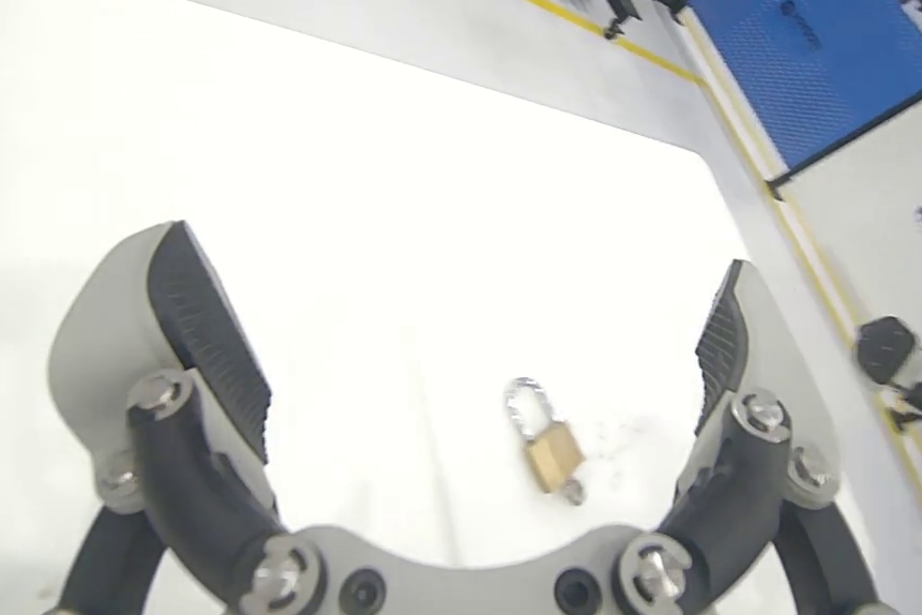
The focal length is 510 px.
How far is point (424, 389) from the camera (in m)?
0.33
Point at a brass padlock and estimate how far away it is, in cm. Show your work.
Pixel: (552, 450)
Opposite edges: (516, 380), (578, 504)
Size in pixels = √((578 - 516)² + (504 - 380)²) = 139 px
Physical size ≈ 9.8 cm
Distance from the camera = focal length · physical size / size in pixels = 510 · 9.8 / 139 = 36.0 cm
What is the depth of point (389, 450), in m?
0.30
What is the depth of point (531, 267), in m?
0.45
